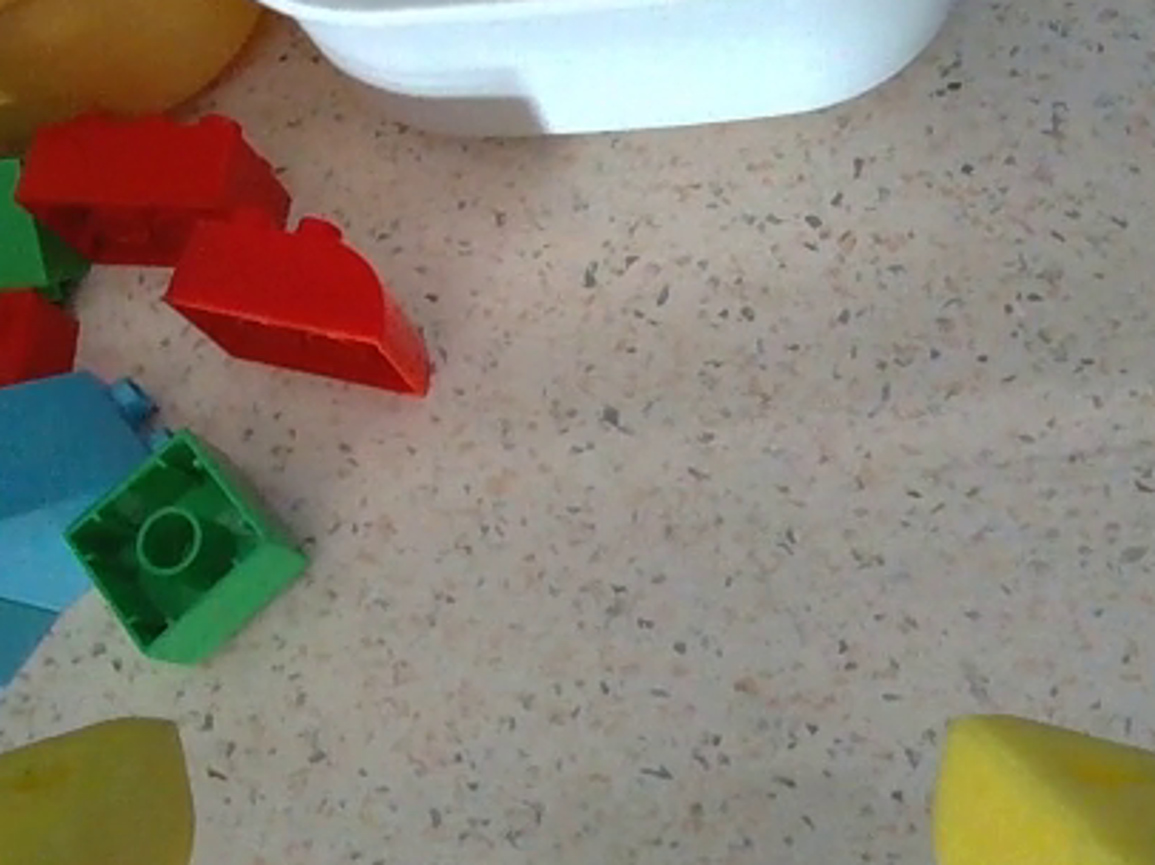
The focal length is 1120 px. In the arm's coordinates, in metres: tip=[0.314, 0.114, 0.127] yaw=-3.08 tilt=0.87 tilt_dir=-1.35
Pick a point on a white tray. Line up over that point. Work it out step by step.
White tray: pixel (766, 9)
Where the gripper would land: (679, 805)
Offset right in the picture ~ 0.027 m
Offset up in the picture ~ 0.125 m
Picture right, in the arm's axes = (cos(yaw), sin(yaw)) = (cos(-3.08), sin(-3.08)) = (-0.998, -0.062)
Picture up, in the arm's axes = (-sin(yaw), cos(yaw)) = (0.062, -0.998)
Move = offset right * picture right + offset up * picture up = 0.027 * (-0.998, -0.062) + 0.125 * (0.062, -0.998) = (-0.019, -0.126) m
New position = tip + move = (0.314, 0.114) + (-0.019, -0.126) = (0.295, -0.012) m
Distance to move = sqrt((-0.019)**2 + (-0.126)**2) = 0.127 m
Lined up before moving (within 0.02 m)? 0.127 >= 0.02, so no
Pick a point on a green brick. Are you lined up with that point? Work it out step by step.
Green brick: pixel (183, 547)
Where the gripper would land: (679, 805)
Offset right in the picture ~ -0.094 m
Offset up in the picture ~ 0.048 m
Picture right, in the arm's axes = (cos(yaw), sin(yaw)) = (cos(-3.08), sin(-3.08)) = (-0.998, -0.062)
Picture up, in the arm's axes = (-sin(yaw), cos(yaw)) = (0.062, -0.998)
Move = offset right * picture right + offset up * picture up = -0.094 * (-0.998, -0.062) + 0.048 * (0.062, -0.998) = (0.097, -0.042) m
New position = tip + move = (0.314, 0.114) + (0.097, -0.042) = (0.411, 0.072) m
Distance to move = sqrt(0.097**2 + (-0.042)**2) = 0.106 m
Lined up (within 0.02 m)? 0.106 >= 0.02, so no
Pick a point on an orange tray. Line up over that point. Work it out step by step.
Orange tray: pixel (58, 9)
Where the gripper would land: (679, 805)
Offset right in the picture ~ -0.109 m
Offset up in the picture ~ 0.145 m
Picture right, in the arm's axes = (cos(yaw), sin(yaw)) = (cos(-3.08), sin(-3.08)) = (-0.998, -0.062)
Picture up, in the arm's axes = (-sin(yaw), cos(yaw)) = (0.062, -0.998)
Move = offset right * picture right + offset up * picture up = -0.109 * (-0.998, -0.062) + 0.145 * (0.062, -0.998) = (0.118, -0.138) m
New position = tip + move = (0.314, 0.114) + (0.118, -0.138) = (0.432, -0.024) m
Distance to move = sqrt(0.118**2 + (-0.138)**2) = 0.182 m
Lined up before moving (within 0.02 m)? 0.182 >= 0.02, so no
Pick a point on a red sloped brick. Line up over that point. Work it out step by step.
Red sloped brick: pixel (297, 303)
Where the gripper would land: (679, 805)
Offset right in the picture ~ -0.065 m
Offset up in the picture ~ 0.089 m
Picture right, in the arm's axes = (cos(yaw), sin(yaw)) = (cos(-3.08), sin(-3.08)) = (-0.998, -0.062)
Picture up, in the arm's axes = (-sin(yaw), cos(yaw)) = (0.062, -0.998)
Move = offset right * picture right + offset up * picture up = -0.065 * (-0.998, -0.062) + 0.089 * (0.062, -0.998) = (0.070, -0.085) m
New position = tip + move = (0.314, 0.114) + (0.070, -0.085) = (0.384, 0.029) m
Distance to move = sqrt(0.070**2 + (-0.085)**2) = 0.110 m
Lined up before moving (within 0.02 m)? 0.110 >= 0.02, so no
